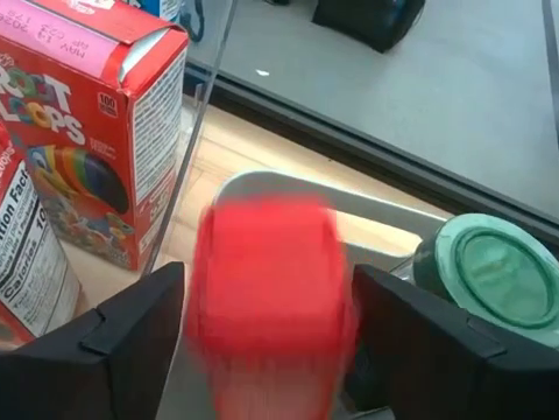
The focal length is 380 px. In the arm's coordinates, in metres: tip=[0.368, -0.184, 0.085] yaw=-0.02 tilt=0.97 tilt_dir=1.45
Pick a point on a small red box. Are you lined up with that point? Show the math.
Small red box: at (273, 280)
Going straight down, the gripper lands at: (277, 276)
Error right in the picture ≈ -0.002 m
Error up in the picture ≈ -0.003 m
Picture right, in the arm's axes = (cos(yaw), sin(yaw)) = (cos(-0.02), sin(-0.02)) = (1.000, -0.020)
Picture up, in the arm's axes = (-sin(yaw), cos(yaw)) = (0.020, 1.000)
Move = error right × picture right + error up × picture up = -0.002 × (1.000, -0.020) + (-0.003) × (0.020, 1.000) = (-0.002, -0.003) m
New position = tip + move = (0.368, -0.184) + (-0.002, -0.003) = (0.366, -0.187) m
Length of the move = √((-0.002)² + (-0.003)²) = 0.004 m
Lined up (within 0.02 m)? 0.004 < 0.02, so yes
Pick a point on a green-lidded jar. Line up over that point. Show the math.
Green-lidded jar: at (500, 274)
Going straight down, the gripper lands at: (277, 276)
Error right in the picture ≈ 0.070 m
Error up in the picture ≈ 0.003 m
Picture right, in the arm's axes = (cos(yaw), sin(yaw)) = (cos(-0.02), sin(-0.02)) = (1.000, -0.020)
Picture up, in the arm's axes = (-sin(yaw), cos(yaw)) = (0.020, 1.000)
Move = error right × picture right + error up × picture up = 0.070 × (1.000, -0.020) + 0.003 × (0.020, 1.000) = (0.070, 0.002) m
New position = tip + move = (0.368, -0.184) + (0.070, 0.002) = (0.438, -0.182) m
Length of the move = √(0.070² + 0.002²) = 0.070 m
Lined up to begin with (within 0.02 m)? 0.070 ≥ 0.02, so no
